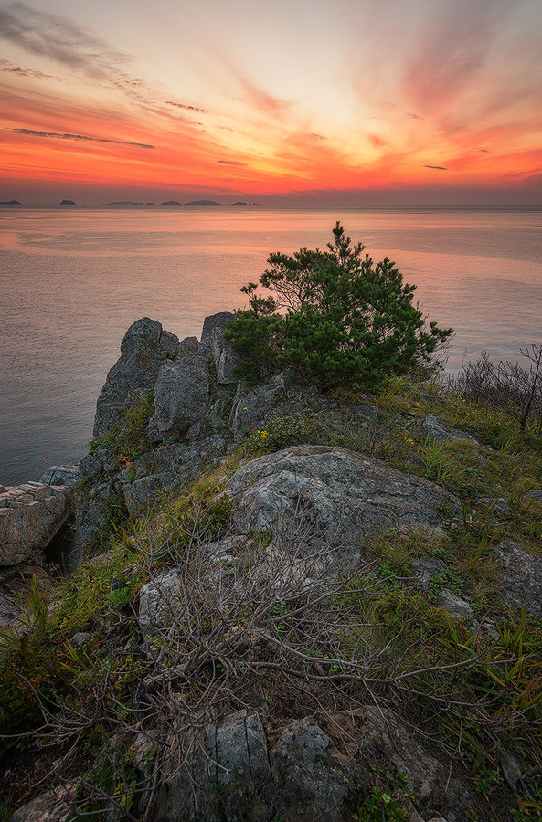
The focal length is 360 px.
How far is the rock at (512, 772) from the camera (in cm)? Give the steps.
Endpoints: (502, 750), (516, 789)
Physical size: about 31.8 cm
Apparent size = sqrt((516 - 502)^2 + (789 - 750)^2) = 41 px
Depth = focal length * physical size / apparent size = 360 * 31.8 / 41 = 279.2 cm
